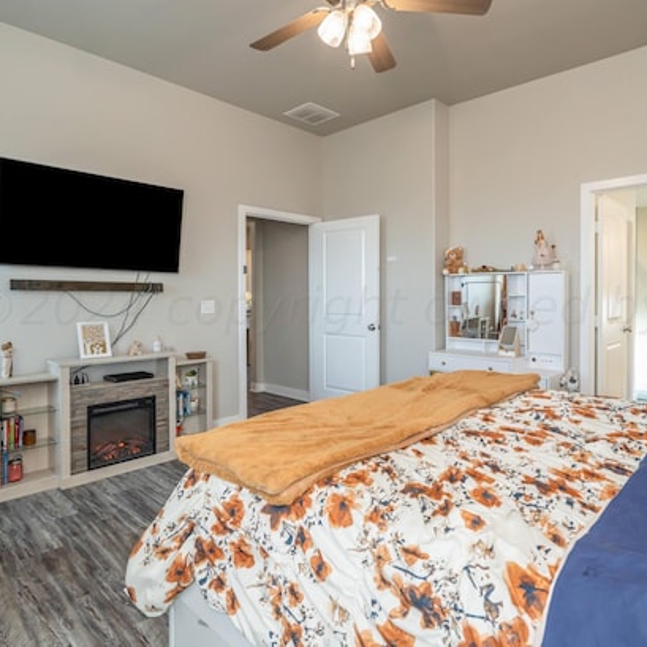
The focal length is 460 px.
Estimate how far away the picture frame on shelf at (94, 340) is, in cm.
336.3
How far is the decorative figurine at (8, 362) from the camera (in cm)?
302.5
